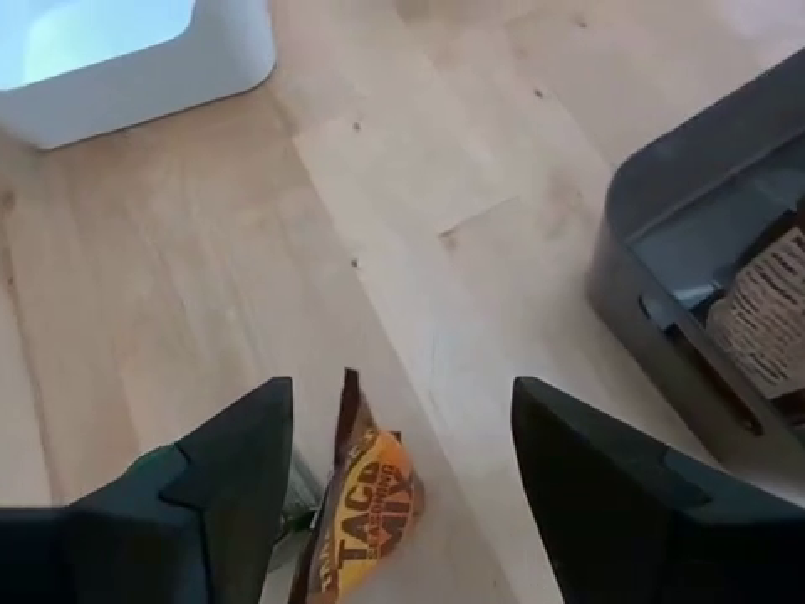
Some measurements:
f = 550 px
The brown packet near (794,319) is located 0.13 m from the end effector's fingertips.
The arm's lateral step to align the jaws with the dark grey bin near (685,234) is 0.14 m right.
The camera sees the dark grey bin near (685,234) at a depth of 0.24 m.
